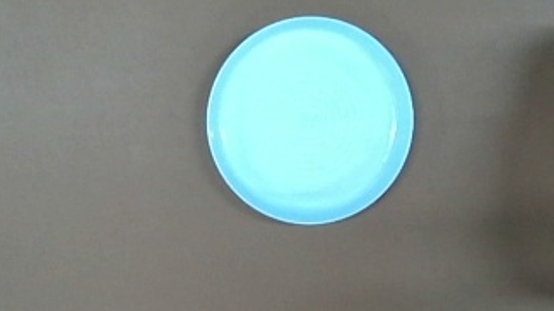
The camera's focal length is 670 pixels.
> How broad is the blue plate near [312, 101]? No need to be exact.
Best guess: 19 cm.
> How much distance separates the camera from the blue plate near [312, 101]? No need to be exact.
The blue plate near [312, 101] sits about 61 cm away.
